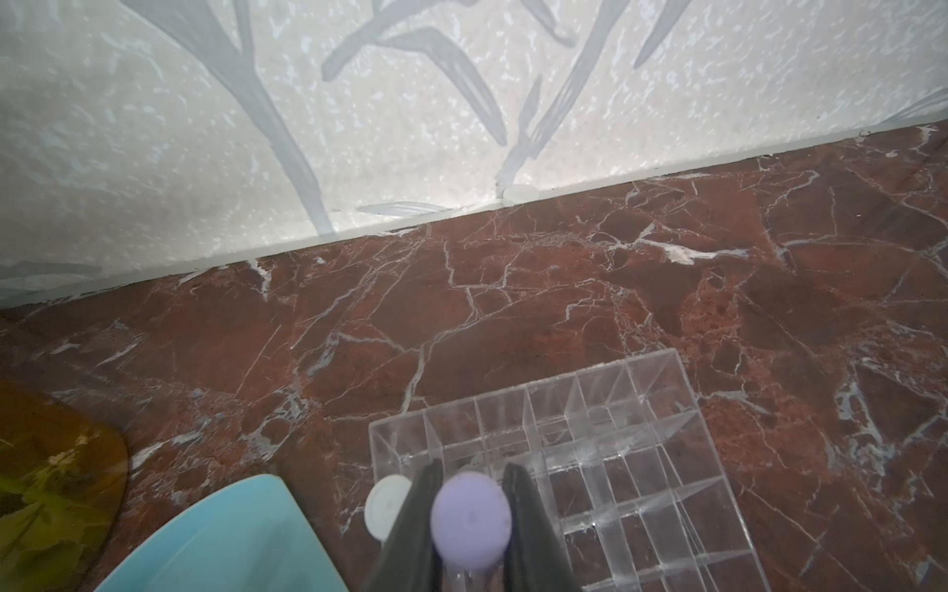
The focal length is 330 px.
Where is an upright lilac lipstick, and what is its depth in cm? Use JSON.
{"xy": [471, 518], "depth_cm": 6.8}
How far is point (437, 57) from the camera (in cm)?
27.9
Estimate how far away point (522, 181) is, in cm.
37.4
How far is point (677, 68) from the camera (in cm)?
31.9
